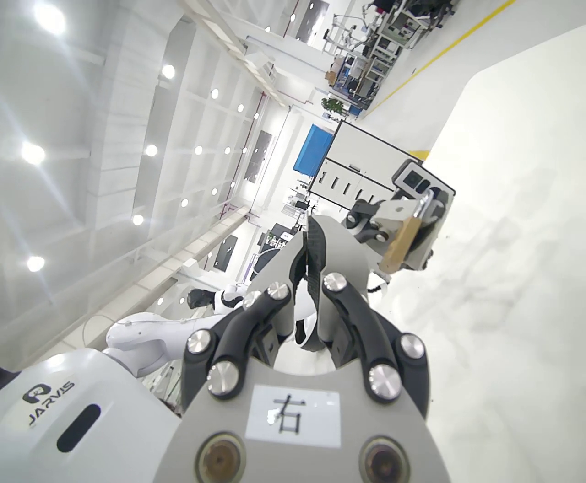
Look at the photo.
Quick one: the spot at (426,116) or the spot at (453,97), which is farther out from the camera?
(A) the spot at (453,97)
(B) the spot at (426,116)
B
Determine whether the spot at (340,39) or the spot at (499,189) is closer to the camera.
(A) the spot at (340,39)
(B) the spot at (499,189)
B
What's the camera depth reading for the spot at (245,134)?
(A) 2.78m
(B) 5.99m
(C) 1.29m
B
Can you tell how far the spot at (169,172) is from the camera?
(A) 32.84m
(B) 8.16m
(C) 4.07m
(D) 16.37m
C
